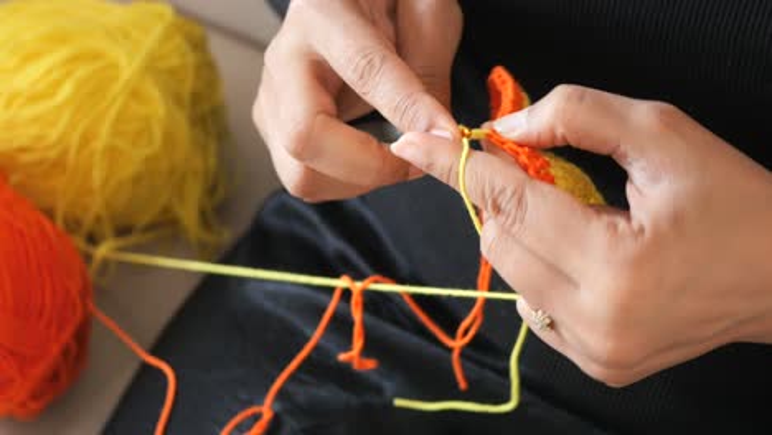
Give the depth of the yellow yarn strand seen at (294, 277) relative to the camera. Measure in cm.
Around 45.3 centimeters.
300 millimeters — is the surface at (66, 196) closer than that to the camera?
Nope.
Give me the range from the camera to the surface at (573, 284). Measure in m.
I'd say 0.331 meters.
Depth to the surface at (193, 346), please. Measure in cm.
Estimated at 47.7 centimeters.
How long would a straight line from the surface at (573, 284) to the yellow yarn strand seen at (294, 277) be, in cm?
It's about 14.7 centimeters.
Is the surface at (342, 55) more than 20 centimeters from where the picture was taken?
Yep.
